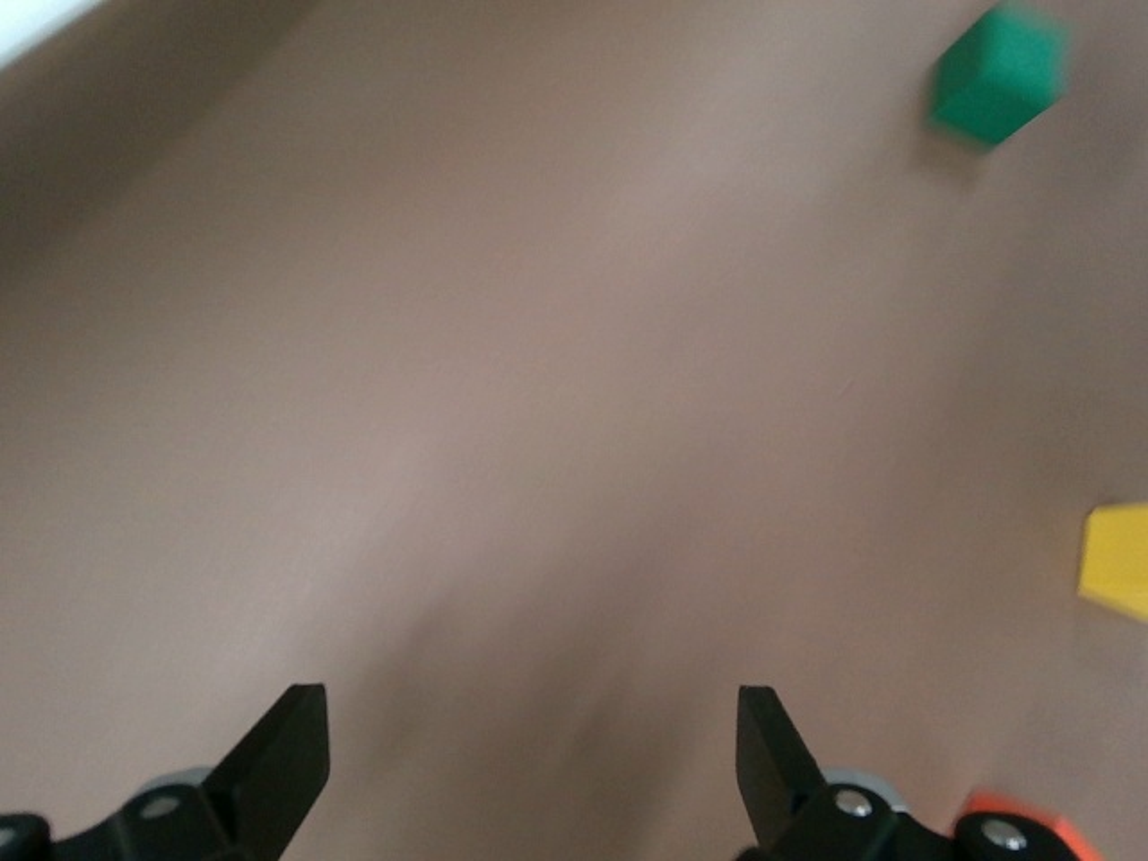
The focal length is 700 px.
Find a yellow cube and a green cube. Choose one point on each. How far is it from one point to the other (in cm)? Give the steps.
Yellow cube: at (1114, 560), depth ~ 38.2 cm
Green cube: at (1001, 72), depth ~ 39.8 cm
Gap across the image ~ 28.4 cm
Depth gap = 39.8 - 38.2 = 1.6 cm
Total distance = sqrt(gap across the image**2 + depth gap**2) = sqrt(28.4**2 + 1.6**2) = 28.4 cm
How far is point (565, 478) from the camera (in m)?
0.33
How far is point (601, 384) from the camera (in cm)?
34.4
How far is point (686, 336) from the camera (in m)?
0.36
